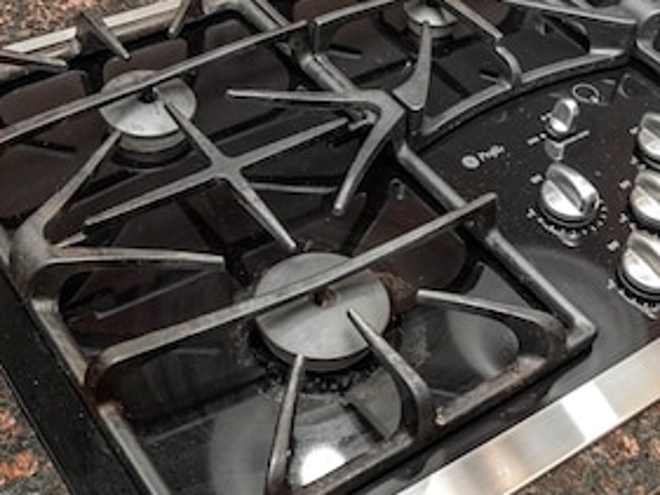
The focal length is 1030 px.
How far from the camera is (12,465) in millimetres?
589

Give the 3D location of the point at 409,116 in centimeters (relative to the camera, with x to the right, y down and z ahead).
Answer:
(6, -9, 72)

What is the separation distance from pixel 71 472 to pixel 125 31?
381 millimetres

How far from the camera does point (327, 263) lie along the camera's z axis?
0.65m

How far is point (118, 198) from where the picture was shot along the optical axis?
71 cm

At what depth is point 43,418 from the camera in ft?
1.97

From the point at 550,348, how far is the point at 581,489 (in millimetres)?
82

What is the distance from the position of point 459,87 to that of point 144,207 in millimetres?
273

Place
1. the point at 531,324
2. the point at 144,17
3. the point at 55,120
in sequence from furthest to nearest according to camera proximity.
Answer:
the point at 144,17, the point at 55,120, the point at 531,324

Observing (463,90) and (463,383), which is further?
(463,90)

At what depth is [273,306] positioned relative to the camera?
0.57 m

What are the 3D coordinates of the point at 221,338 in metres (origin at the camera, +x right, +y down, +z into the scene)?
(-0.06, 0.05, 0.62)

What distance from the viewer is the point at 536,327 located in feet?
1.95

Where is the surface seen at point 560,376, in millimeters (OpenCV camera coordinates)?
(140, 79, 617)

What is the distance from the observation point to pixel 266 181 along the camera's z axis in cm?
71

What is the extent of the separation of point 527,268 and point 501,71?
220 mm

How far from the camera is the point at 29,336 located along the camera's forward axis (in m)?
0.63

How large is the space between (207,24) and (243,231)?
239 mm

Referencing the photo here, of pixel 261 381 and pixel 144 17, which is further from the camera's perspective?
pixel 144 17

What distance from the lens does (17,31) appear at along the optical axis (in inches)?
33.7

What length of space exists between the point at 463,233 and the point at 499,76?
185mm

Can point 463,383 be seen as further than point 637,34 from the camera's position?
No

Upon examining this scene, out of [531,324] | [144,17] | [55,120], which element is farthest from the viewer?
[144,17]
